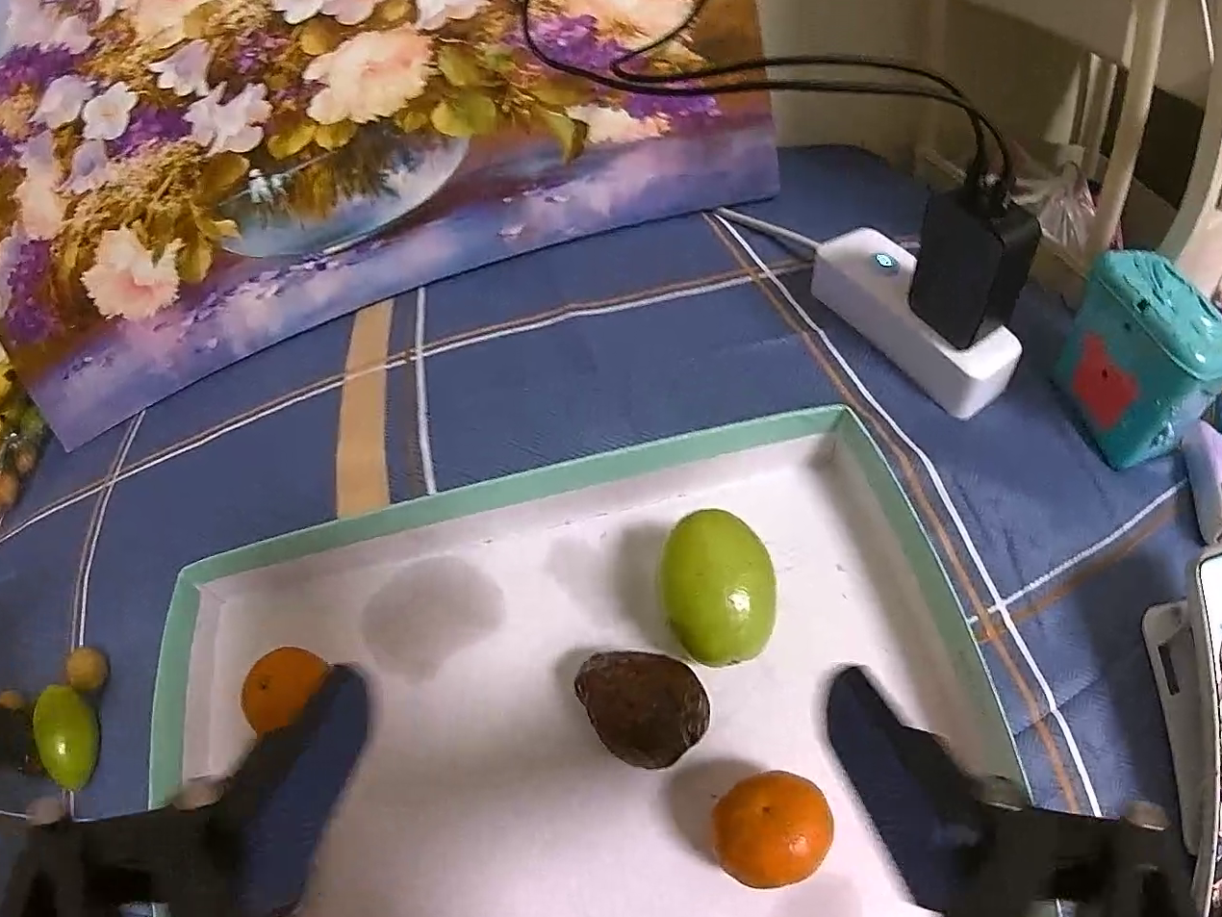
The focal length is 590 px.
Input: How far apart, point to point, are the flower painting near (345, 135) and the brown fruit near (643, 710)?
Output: 33.2 centimeters.
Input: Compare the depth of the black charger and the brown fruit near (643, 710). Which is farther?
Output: The black charger.
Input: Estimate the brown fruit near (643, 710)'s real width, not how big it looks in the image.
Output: 3.4 centimeters.
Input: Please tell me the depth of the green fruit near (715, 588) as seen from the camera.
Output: 17.0 centimeters.
